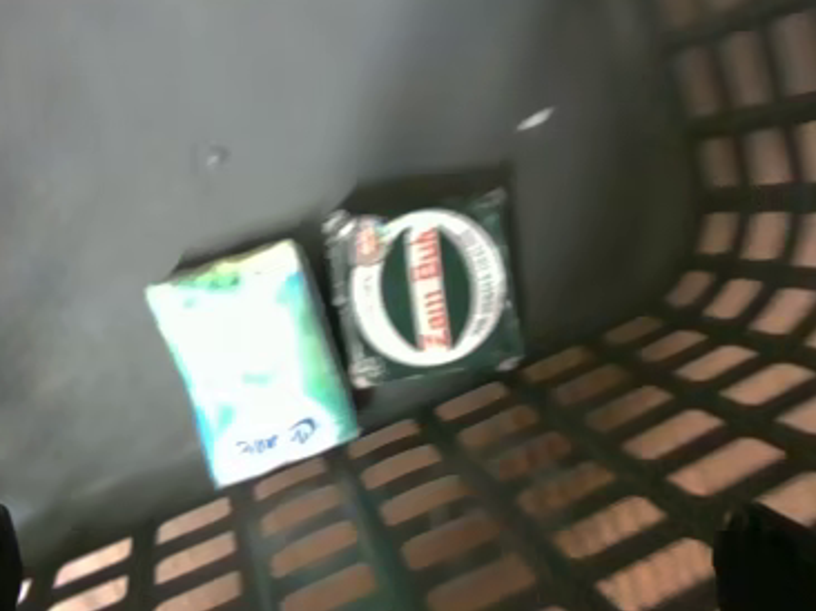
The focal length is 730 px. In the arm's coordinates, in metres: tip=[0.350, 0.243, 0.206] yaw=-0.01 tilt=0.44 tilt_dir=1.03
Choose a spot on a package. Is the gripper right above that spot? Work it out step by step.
Package: pixel (239, 319)
Going straight down, the gripper lands at: (253, 356)
Error right in the picture ≈ -0.004 m
Error up in the picture ≈ 0.012 m
Picture right, in the arm's axes = (cos(yaw), sin(yaw)) = (cos(-0.01), sin(-0.01)) = (1.000, -0.010)
Picture up, in the arm's axes = (-sin(yaw), cos(yaw)) = (0.010, 1.000)
Move = error right × picture right + error up × picture up = -0.004 × (1.000, -0.010) + 0.012 × (0.010, 1.000) = (-0.004, 0.012) m
Goal = tip + move = (0.350, 0.243) + (-0.004, 0.012) = (0.346, 0.255) m
Length of the move = √((-0.004)² + 0.012²) = 0.013 m
Lined up (within 0.02 m)? 0.013 < 0.02, so yes
